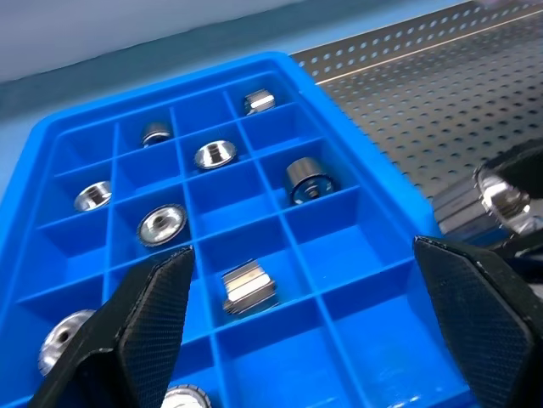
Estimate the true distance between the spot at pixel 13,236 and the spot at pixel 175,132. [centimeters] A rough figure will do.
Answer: 14
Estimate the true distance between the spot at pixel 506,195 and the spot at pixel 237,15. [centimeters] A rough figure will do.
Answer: 51
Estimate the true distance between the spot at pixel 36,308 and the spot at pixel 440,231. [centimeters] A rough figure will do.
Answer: 21
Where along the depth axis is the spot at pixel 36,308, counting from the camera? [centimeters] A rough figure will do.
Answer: 18
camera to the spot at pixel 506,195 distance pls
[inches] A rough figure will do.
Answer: 5
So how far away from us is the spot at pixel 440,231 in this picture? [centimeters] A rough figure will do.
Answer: 15
